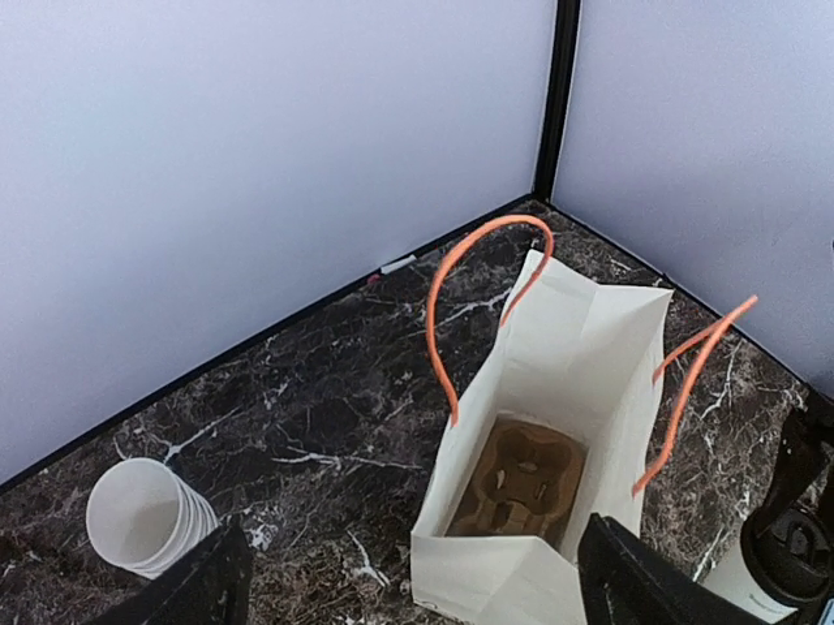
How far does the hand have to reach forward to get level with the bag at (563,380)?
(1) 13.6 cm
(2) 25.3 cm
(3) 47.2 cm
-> 2
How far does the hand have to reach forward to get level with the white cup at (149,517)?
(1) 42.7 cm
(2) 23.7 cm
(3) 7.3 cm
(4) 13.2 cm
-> 4
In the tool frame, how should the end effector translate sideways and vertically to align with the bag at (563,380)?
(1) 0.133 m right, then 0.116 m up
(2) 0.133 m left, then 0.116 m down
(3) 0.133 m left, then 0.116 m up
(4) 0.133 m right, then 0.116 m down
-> 4
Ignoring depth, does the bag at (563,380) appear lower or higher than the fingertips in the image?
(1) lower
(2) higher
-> 2
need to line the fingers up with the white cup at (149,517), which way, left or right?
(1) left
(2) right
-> 1
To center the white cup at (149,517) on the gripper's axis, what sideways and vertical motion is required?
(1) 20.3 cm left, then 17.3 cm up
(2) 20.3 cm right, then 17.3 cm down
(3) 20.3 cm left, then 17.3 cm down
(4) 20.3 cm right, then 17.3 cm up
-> 3
